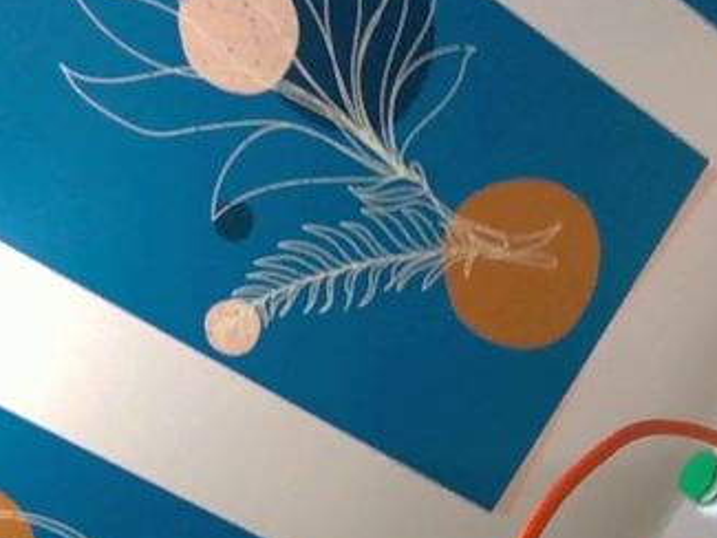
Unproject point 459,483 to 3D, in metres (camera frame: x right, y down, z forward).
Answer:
(0.099, 0.209, 0.828)

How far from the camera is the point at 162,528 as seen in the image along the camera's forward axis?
80.4 cm

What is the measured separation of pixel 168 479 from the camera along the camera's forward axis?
0.801 meters

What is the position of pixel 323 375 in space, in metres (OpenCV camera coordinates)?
(-0.031, 0.099, 0.807)

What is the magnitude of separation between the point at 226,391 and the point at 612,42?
48.4 cm

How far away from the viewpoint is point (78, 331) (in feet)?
2.571

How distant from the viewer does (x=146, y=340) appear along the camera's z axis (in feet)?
2.592

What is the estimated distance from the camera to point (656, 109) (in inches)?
32.27

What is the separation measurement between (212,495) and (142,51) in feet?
1.286

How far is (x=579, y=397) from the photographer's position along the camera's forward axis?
0.833 metres

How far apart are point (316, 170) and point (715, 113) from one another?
395 mm

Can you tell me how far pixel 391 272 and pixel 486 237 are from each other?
95 millimetres

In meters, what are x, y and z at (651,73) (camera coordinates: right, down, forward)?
(0.283, -0.189, 0.817)

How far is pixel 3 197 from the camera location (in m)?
0.770

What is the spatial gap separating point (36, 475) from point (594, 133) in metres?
0.591

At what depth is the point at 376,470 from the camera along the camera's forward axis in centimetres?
81.9

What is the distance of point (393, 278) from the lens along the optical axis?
2.648ft

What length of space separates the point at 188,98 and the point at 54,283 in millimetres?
194
